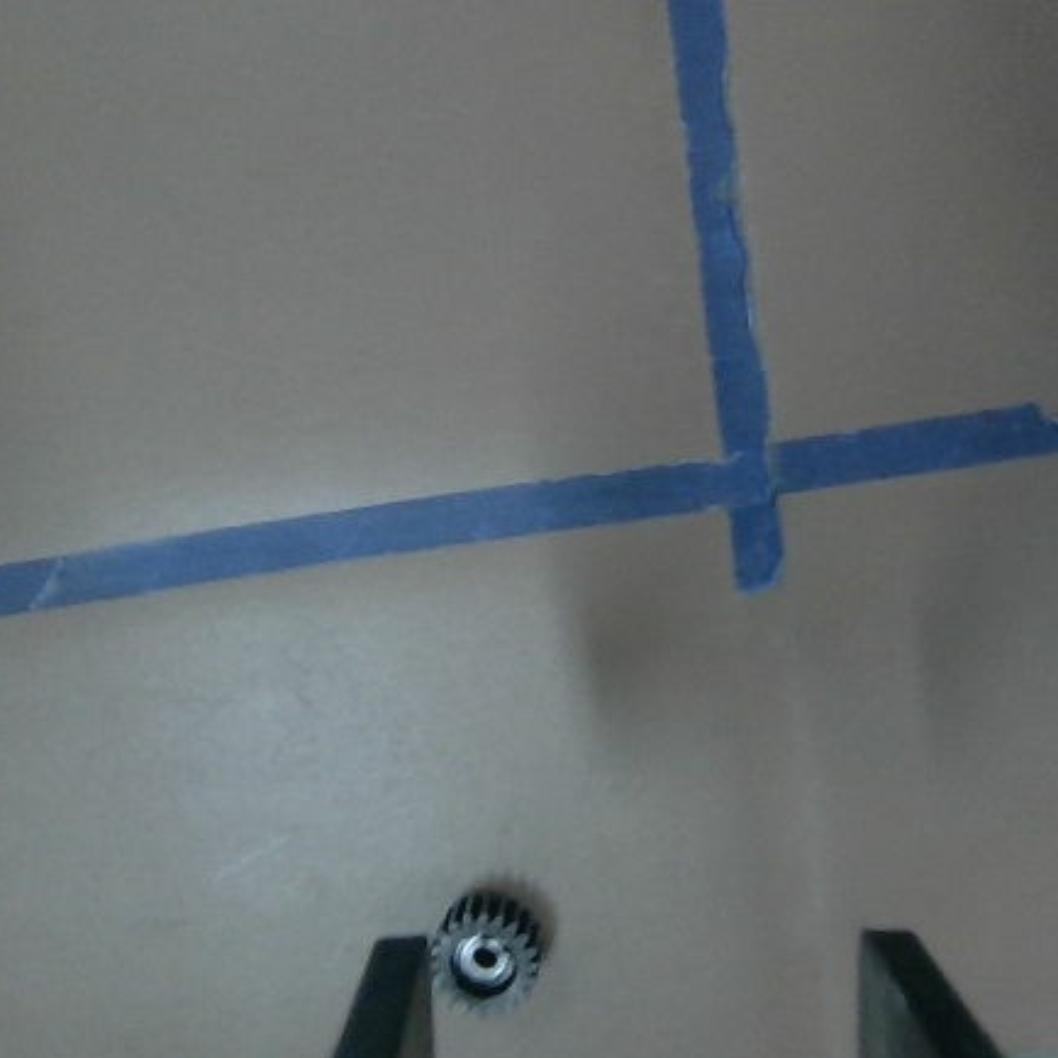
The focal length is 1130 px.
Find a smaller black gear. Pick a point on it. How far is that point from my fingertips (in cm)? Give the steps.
Where the fingertips would meet: at (641, 993), depth ~ 16.0 cm
Smaller black gear: at (491, 937), depth ~ 22.6 cm
Forward = object depth - fingertip depth = 22.6 - 16.0 = 6.6 cm
Right of the fingertips ~ -2.5 cm
Down from the fingertips ~ 1.3 cm
Total distance = sqrt(forward**2 + right**2 + down**2) = sqrt(6.6**2 + (-2.5)**2 + 1.3**2) = 7.2 cm
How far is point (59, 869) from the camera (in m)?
0.234
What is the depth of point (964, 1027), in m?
0.126
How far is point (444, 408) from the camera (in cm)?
21.7
